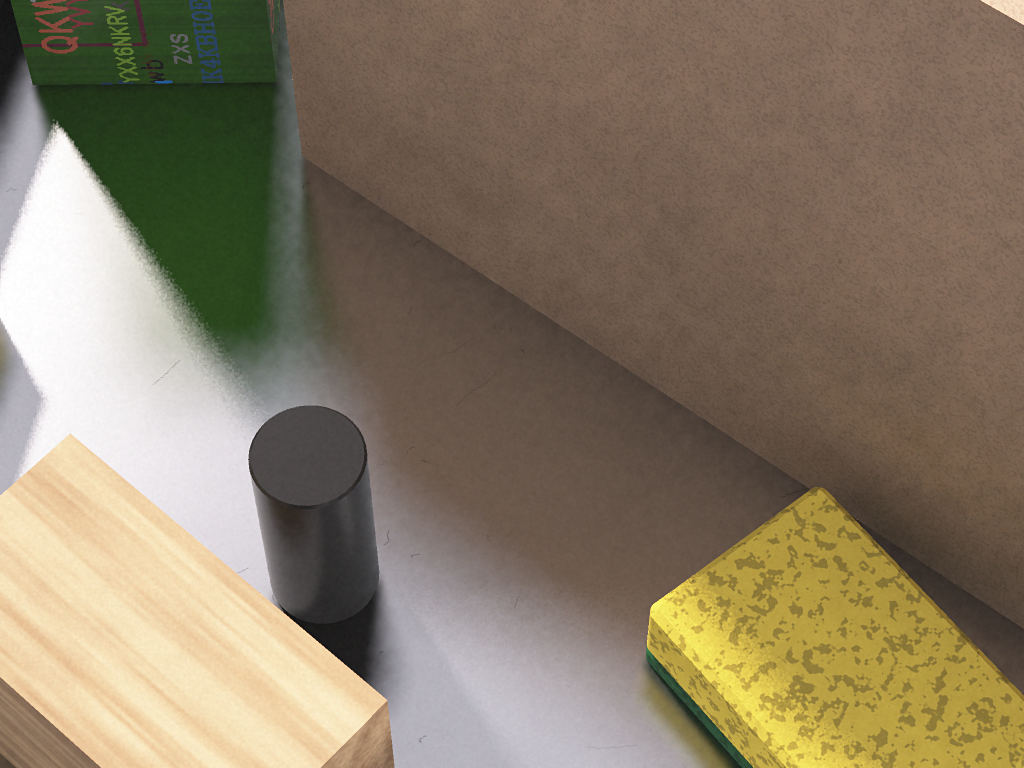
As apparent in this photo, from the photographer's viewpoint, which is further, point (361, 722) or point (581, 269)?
point (581, 269)

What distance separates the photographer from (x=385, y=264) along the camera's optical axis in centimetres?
74.4

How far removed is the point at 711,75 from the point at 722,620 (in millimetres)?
143

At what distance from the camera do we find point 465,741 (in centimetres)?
67.1

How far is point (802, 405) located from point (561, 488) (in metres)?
0.072

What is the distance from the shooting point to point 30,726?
0.613m

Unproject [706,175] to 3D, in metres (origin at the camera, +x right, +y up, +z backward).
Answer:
(0.046, 0.050, -0.626)

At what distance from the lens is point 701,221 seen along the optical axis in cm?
64.3

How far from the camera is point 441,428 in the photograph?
28.25 inches

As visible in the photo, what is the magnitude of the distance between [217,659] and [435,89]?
0.554ft

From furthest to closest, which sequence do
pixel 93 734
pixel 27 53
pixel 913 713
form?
1. pixel 27 53
2. pixel 913 713
3. pixel 93 734

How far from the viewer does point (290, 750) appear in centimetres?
58.8

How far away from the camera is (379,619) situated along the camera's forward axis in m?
0.689

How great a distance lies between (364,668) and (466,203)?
0.430 ft

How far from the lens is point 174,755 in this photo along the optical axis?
588 mm

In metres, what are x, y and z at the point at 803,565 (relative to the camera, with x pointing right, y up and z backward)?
(0.074, -0.046, -0.664)

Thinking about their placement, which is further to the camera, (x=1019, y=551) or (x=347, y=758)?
(x=1019, y=551)
